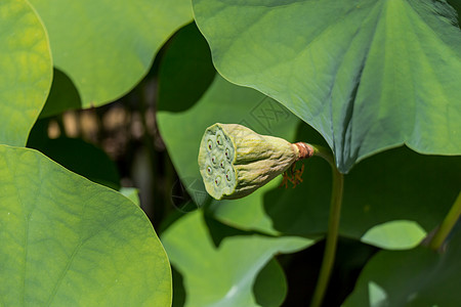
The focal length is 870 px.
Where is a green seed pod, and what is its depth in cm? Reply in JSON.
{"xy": [243, 160], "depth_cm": 75.0}
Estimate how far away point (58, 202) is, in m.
0.81
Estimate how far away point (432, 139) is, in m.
0.80
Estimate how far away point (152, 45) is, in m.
0.98
